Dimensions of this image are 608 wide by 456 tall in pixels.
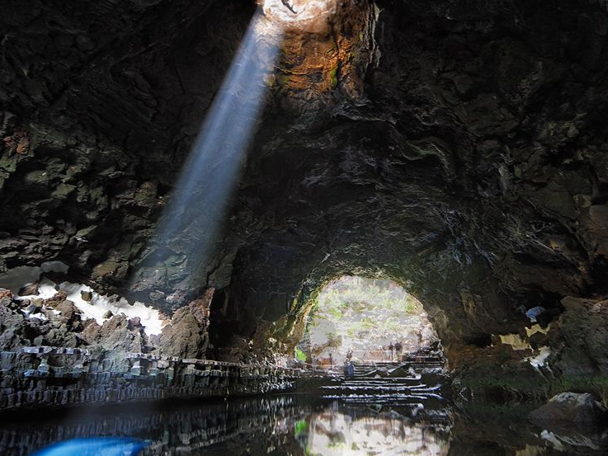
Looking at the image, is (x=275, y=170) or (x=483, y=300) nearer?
(x=275, y=170)

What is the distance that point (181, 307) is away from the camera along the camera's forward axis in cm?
1308

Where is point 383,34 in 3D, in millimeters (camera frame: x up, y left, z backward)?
(3544, -1438, -8533)

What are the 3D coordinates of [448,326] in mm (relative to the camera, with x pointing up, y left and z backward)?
(-4241, -6167, -20110)

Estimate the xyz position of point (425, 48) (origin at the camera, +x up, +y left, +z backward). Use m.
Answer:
(3.28, -2.20, -8.54)

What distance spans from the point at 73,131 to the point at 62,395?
4974 millimetres

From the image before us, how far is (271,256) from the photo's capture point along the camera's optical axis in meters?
15.8

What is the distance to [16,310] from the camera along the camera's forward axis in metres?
8.90

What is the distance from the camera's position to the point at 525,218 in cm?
1050

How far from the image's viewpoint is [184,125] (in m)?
9.59

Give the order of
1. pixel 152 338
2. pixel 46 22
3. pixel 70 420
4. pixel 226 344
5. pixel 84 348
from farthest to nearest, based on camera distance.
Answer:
1. pixel 226 344
2. pixel 152 338
3. pixel 84 348
4. pixel 70 420
5. pixel 46 22

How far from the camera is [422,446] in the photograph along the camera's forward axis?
18.4 ft

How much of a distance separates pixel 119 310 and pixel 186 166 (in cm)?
425

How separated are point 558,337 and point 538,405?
206cm

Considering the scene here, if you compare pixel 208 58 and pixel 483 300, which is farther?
pixel 483 300

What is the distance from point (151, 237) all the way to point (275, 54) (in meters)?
5.34

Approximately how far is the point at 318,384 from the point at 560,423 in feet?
60.5

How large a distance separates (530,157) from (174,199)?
7.78 metres

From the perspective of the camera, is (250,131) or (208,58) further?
(250,131)

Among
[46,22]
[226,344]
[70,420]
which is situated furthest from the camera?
[226,344]

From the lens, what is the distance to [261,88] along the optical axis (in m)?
9.95

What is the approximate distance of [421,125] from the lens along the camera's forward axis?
10199mm

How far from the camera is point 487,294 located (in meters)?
15.2
